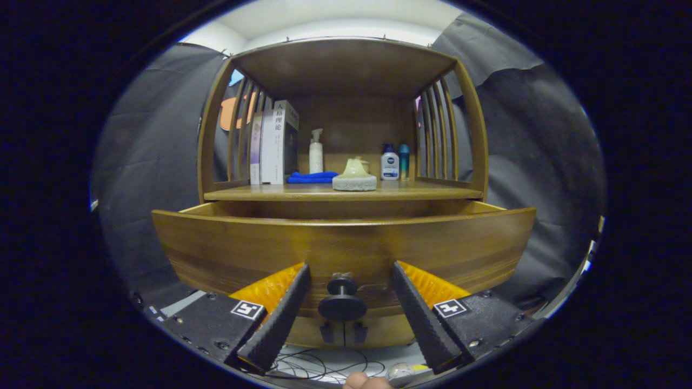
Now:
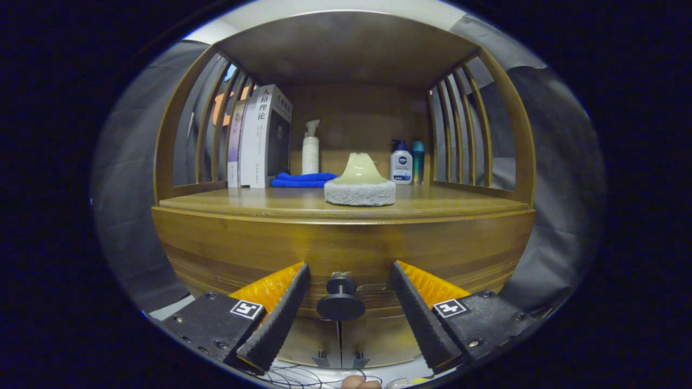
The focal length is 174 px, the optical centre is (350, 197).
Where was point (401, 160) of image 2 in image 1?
[389, 160]
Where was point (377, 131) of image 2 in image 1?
[370, 136]
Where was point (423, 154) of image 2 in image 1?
[408, 155]
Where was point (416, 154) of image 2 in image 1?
[402, 155]
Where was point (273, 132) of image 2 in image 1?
[286, 140]
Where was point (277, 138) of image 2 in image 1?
[289, 144]
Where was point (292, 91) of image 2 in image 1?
[298, 103]
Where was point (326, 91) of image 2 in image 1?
[327, 102]
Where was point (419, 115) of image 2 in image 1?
[406, 121]
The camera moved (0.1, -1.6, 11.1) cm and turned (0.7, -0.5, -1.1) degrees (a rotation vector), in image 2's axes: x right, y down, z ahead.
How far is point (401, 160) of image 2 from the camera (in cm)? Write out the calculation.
In image 1: (389, 160)
Lens distortion: too large to triangulate
Depth by eye ≈ 42.9 cm
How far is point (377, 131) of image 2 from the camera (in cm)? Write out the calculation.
In image 1: (370, 136)
Lens distortion: too large to triangulate
Depth by eye ≈ 45.2 cm
